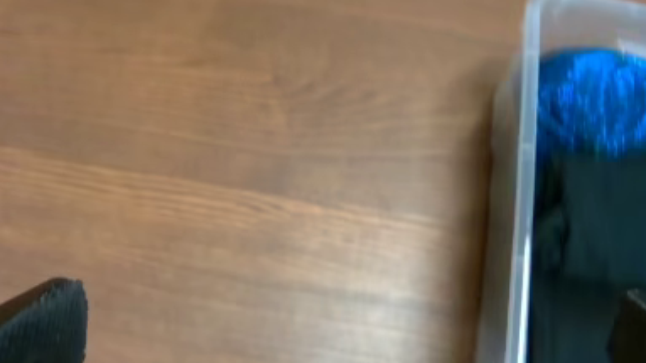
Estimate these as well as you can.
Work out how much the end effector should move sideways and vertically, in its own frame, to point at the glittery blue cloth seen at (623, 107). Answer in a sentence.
You'd move 212 millimeters to the right and 106 millimeters down.
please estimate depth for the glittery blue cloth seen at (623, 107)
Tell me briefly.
About 419 millimeters.
